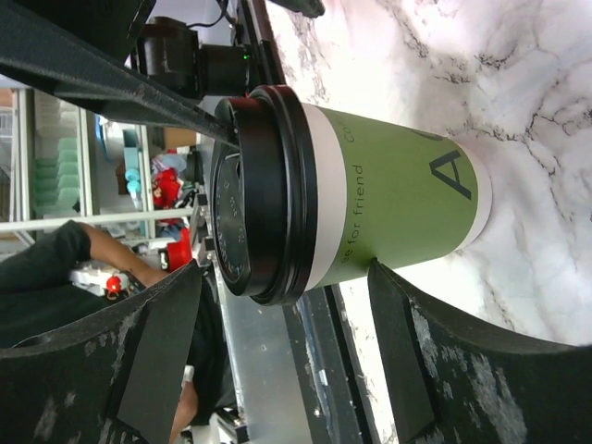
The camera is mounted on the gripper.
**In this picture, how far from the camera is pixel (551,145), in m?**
0.148 metres.

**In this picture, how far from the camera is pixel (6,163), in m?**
1.950 metres.

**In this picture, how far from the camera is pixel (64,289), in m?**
1.021 metres.

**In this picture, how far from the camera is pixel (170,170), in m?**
2.166 metres.

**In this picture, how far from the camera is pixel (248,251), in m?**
0.117 metres.

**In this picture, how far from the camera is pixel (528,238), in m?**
0.161 metres.

